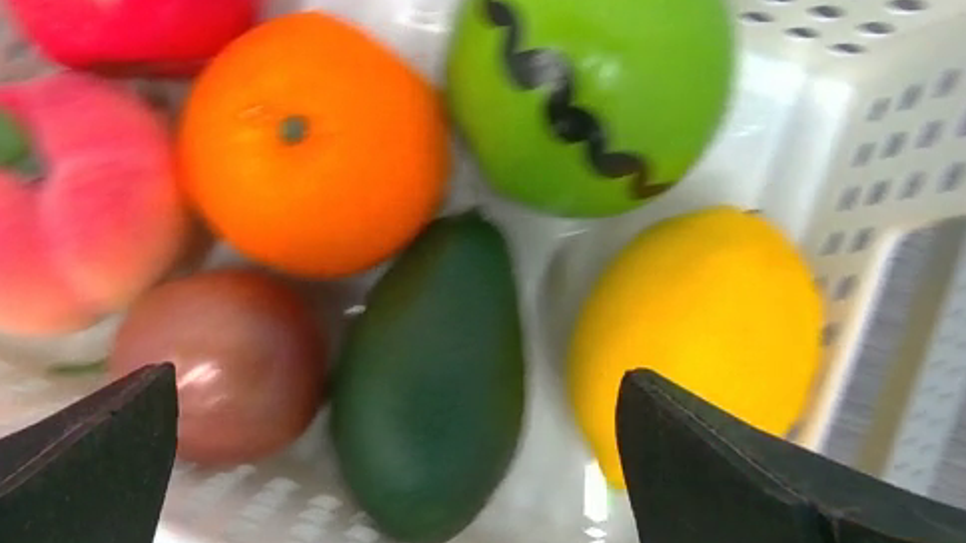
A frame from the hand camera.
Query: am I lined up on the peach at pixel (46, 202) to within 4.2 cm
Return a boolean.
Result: false
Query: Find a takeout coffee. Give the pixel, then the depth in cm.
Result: I can't spot any takeout coffee.
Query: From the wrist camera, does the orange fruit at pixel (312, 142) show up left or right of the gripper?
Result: Left!
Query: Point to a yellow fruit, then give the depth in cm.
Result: (695, 338), 20.6 cm
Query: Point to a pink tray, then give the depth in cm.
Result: I can't see the pink tray here.
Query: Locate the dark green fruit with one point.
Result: (432, 372)
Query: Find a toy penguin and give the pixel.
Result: I don't see the toy penguin anywhere in the frame.
